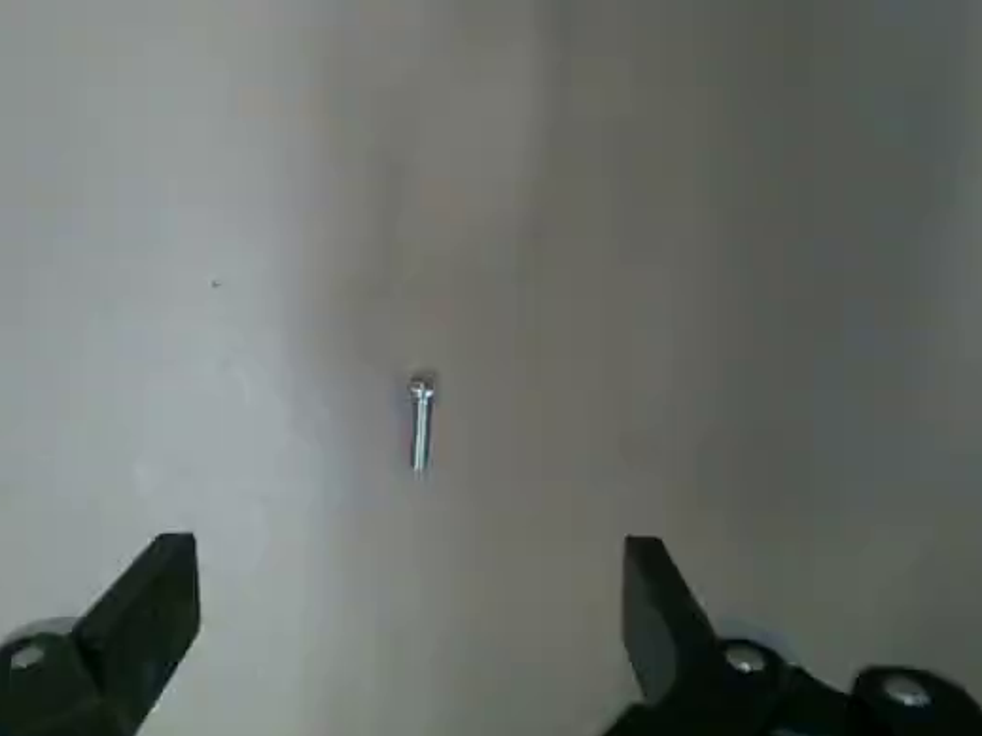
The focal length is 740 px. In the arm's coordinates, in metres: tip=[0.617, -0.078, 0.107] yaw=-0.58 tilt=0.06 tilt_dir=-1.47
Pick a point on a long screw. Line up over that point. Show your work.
Long screw: pixel (419, 422)
Going straight down, the gripper lands at: (424, 399)
Error right in the image ≈ -0.002 m
Error up in the image ≈ -0.010 m
Image right, in the arm's axes = (cos(yaw), sin(yaw)) = (cos(-0.58), sin(-0.58)) = (0.836, -0.548)
Image up, in the arm's axes = (-sin(yaw), cos(yaw)) = (0.548, 0.836)
Move = error right · image right + error up · image up = -0.002 · (0.836, -0.548) + (-0.010) · (0.548, 0.836) = (-0.007, -0.007) m
Target = tip + move = (0.617, -0.078) + (-0.007, -0.007) = (0.610, -0.085) m
Length of the move = √((-0.007)² + (-0.007)²) = 0.010 m
Lined up already (within 0.02 m)? 0.010 < 0.02, so yes
